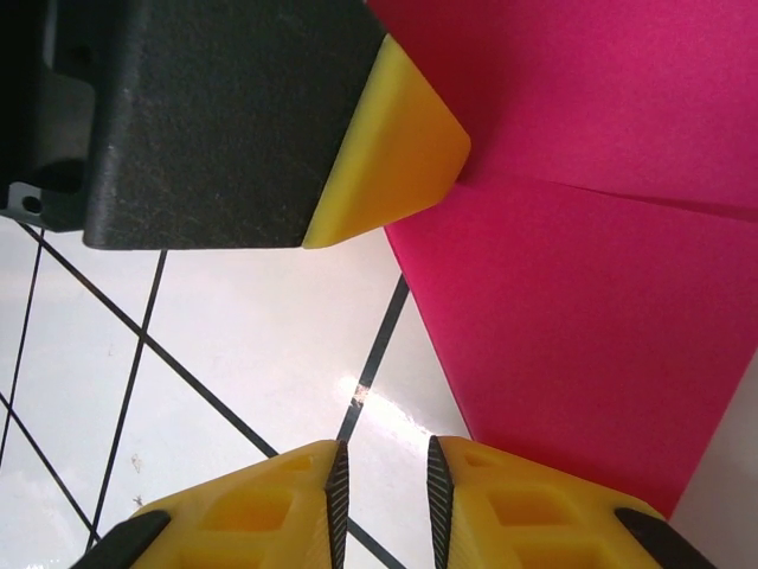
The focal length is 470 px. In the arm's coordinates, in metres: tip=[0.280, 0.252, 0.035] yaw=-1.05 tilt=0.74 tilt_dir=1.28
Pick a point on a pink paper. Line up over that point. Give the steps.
Pink paper: pixel (590, 319)
Spot straight below the gripper: (443, 433)
Gap right in the image ≈ 0.034 m
Gap up in the image ≈ 0.028 m
Image right, in the arm's axes = (cos(yaw), sin(yaw)) = (cos(-1.05), sin(-1.05)) = (0.498, -0.867)
Image up, in the arm's axes = (-sin(yaw), cos(yaw)) = (0.867, 0.498)
Move = gap right × image right + gap up × image up = 0.034 × (0.498, -0.867) + 0.028 × (0.867, 0.498) = (0.041, -0.016) m
Target = tip + move = (0.280, 0.252) + (0.041, -0.016) = (0.321, 0.236) m
Distance to move = √(0.041² + (-0.016)²) = 0.044 m
Already lined up (within 0.02 m)? 0.044 ≥ 0.02, so no
